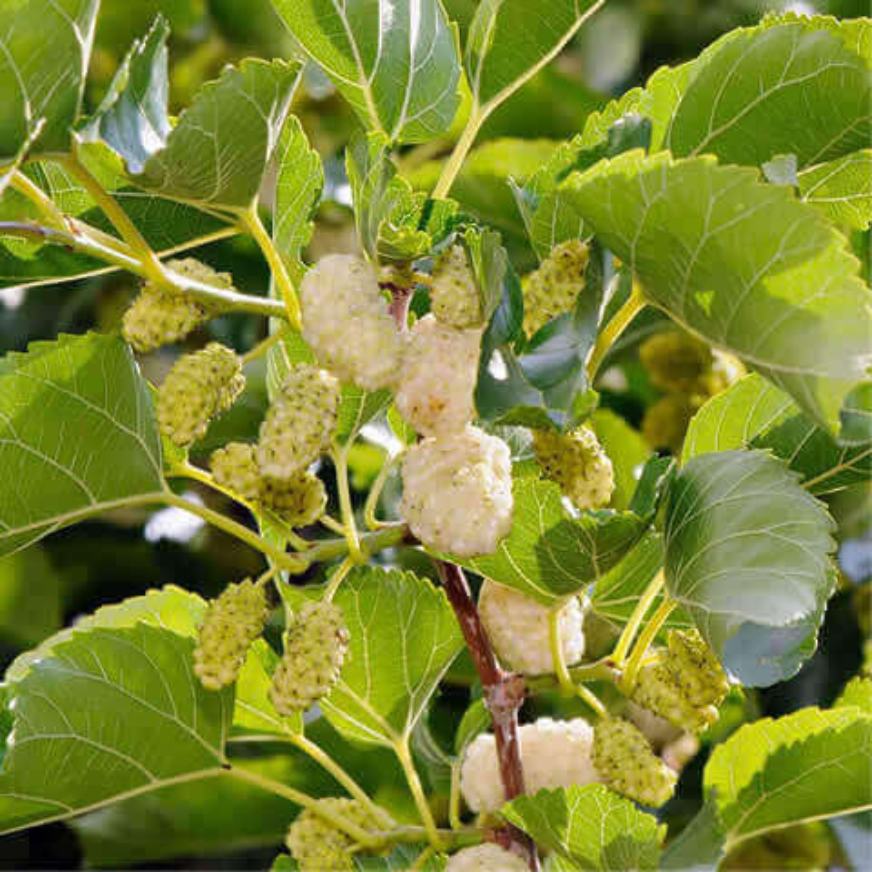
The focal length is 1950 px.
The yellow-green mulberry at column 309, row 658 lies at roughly 33 cm from the camera.
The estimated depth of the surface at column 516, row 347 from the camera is 32 cm.
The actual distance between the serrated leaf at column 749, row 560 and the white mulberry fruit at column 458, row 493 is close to 5 cm.
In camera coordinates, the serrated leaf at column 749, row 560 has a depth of 32 cm.
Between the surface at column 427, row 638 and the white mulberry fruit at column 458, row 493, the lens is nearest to the white mulberry fruit at column 458, row 493.
